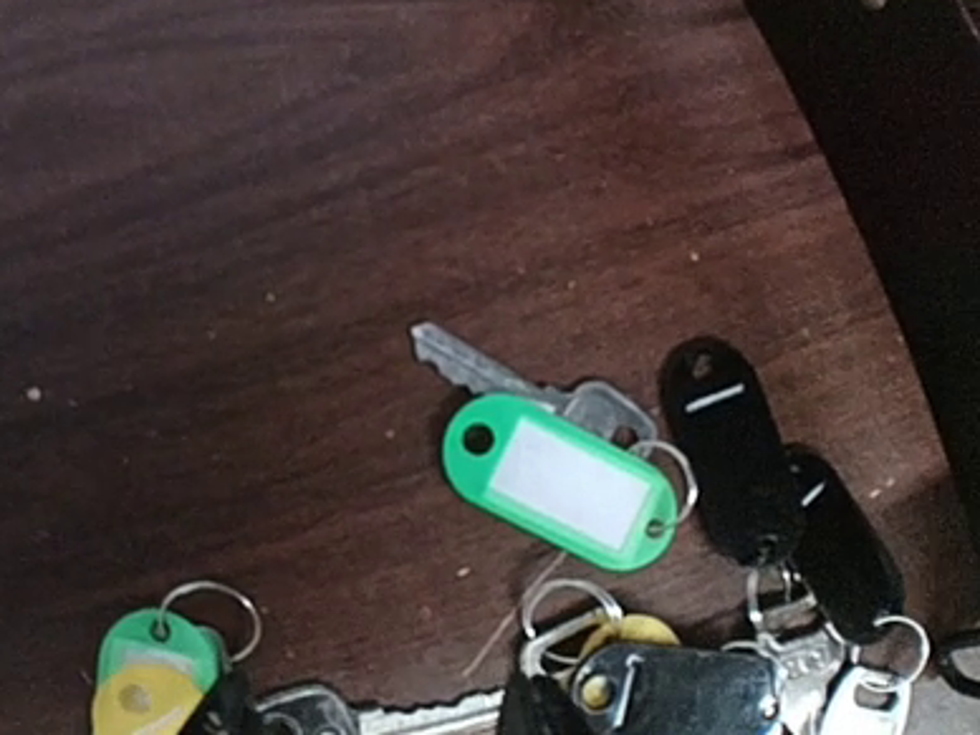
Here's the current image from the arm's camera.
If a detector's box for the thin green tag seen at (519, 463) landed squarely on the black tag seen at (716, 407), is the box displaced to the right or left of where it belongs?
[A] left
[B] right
B
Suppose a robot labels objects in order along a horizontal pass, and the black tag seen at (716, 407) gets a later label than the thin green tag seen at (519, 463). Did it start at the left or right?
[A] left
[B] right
A
